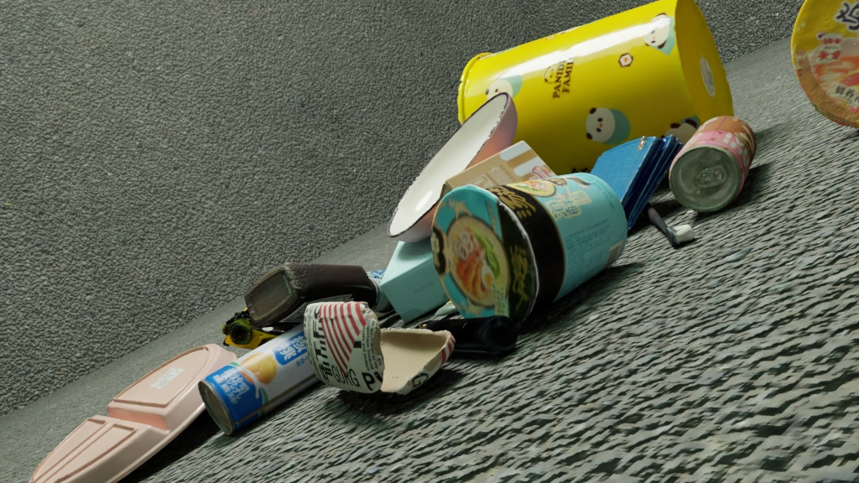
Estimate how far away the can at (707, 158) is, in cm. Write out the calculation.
Endpoints: (745, 122), (684, 206)
Physical size ≈ 9.0 cm
Size in pixels = √((745 - 684)² + (206 - 122)²) = 104 px
Focal length ≈ 770 px
Distance = focal length · physical size / size in pixels = 770 · 9.0 / 104 = 66.6 cm
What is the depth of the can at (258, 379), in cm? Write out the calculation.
Endpoints: (207, 411), (307, 354)
Physical size ≈ 10.2 cm
Size in pixels = √((307 - 207)² + (411 - 354)²) = 115 px
Distance = focal length · physical size / size in pixels = 770 · 10.2 / 115 = 68.3 cm
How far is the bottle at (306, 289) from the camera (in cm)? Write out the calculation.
Endpoints: (244, 299), (374, 280)
Physical size ≈ 13.0 cm
Size in pixels = √((374 - 244)² + (299 - 280)²) = 131 px
Distance = focal length · physical size / size in pixels = 770 · 13.0 / 131 = 76.4 cm
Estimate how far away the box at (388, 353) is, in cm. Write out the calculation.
Endpoints: (305, 309), (447, 359)
Physical size ≈ 10.9 cm
Size in pixels = √((447 - 305)² + (359 - 309)²) = 151 px
Distance = focal length · physical size / size in pixels = 770 · 10.9 / 151 = 55.6 cm
